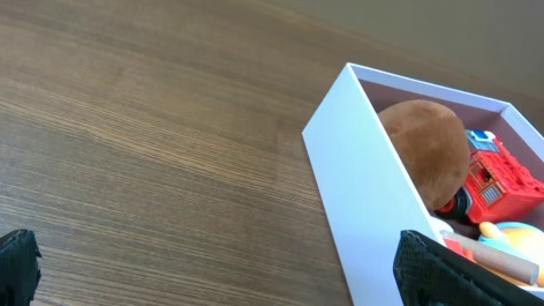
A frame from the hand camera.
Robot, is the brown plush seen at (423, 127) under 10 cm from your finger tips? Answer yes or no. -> no
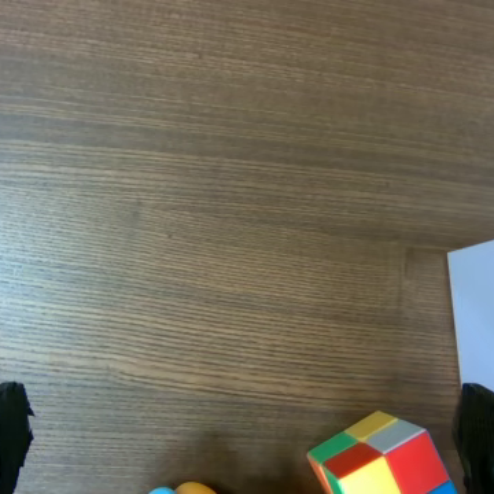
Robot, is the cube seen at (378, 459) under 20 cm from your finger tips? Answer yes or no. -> yes
